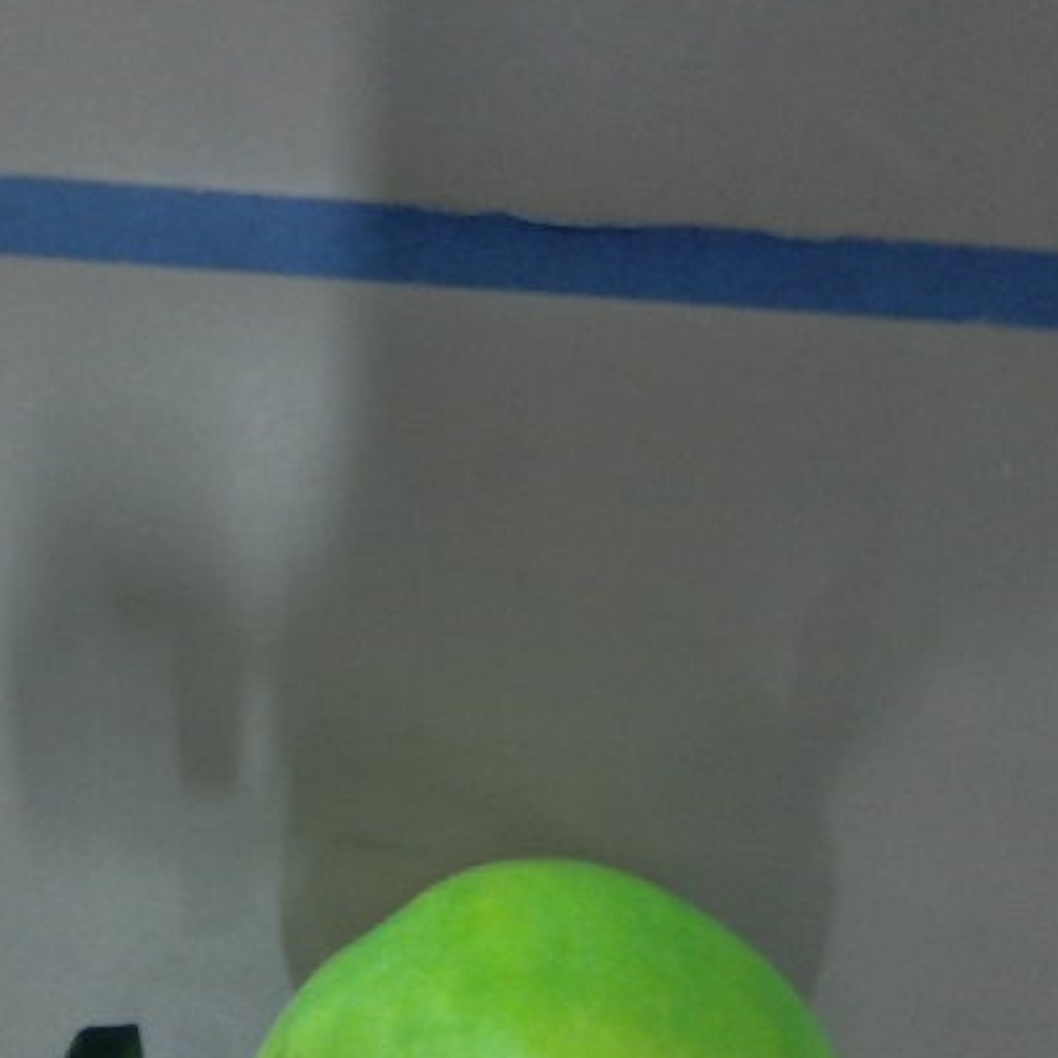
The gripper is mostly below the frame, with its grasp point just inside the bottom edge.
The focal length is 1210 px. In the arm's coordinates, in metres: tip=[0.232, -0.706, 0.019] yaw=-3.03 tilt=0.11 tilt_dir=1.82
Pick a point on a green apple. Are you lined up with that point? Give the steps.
Green apple: at (549, 1051)
Where the gripper would land: (503, 1047)
Error right in the image ~ 0.004 m
Error up in the image ~ 0.010 m
Image right, in the arm's axes = (cos(yaw), sin(yaw)) = (cos(-3.03), sin(-3.03)) = (-0.994, -0.111)
Image up, in the arm's axes = (-sin(yaw), cos(yaw)) = (0.111, -0.994)
Move = error right * image right + error up * image up = 0.004 * (-0.994, -0.111) + 0.010 * (0.111, -0.994) = (-0.003, -0.010) m
Target = tip + move = (0.232, -0.706) + (-0.003, -0.010) = (0.229, -0.716) m
Length of the move = sqrt((-0.003)**2 + (-0.010)**2) = 0.010 m
Lined up (within 0.02 m)? 0.010 < 0.02, so yes
